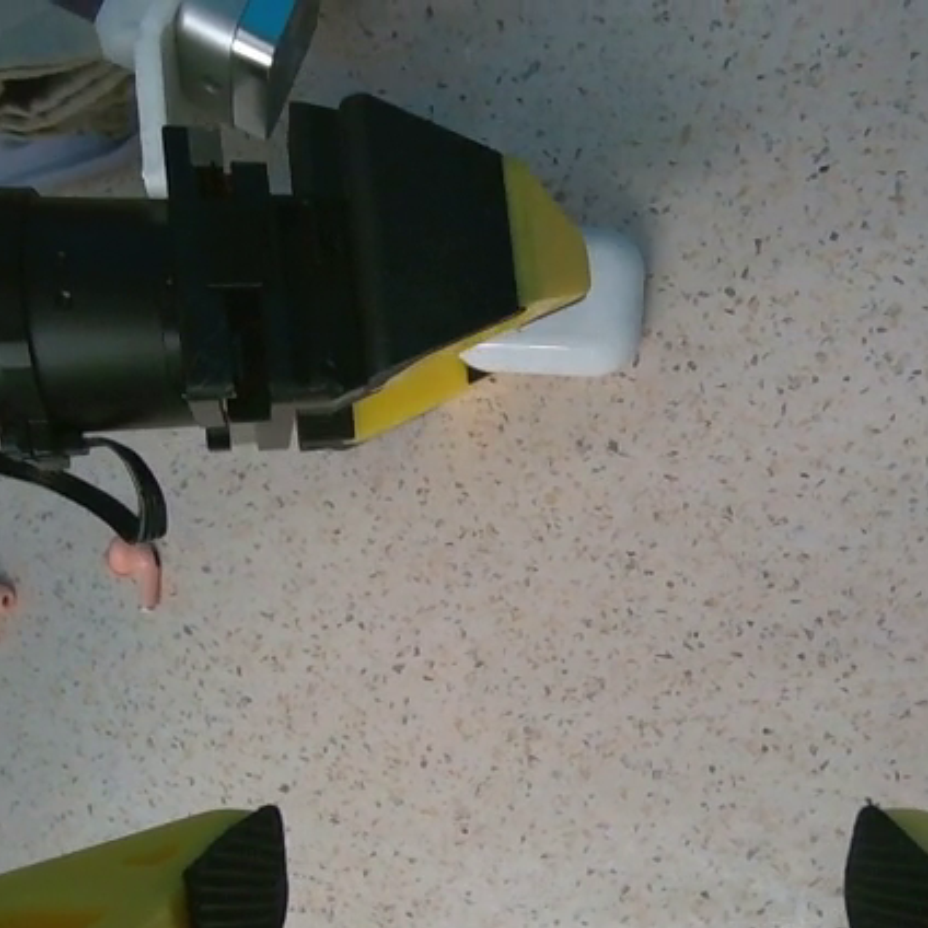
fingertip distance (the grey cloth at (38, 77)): 324 millimeters
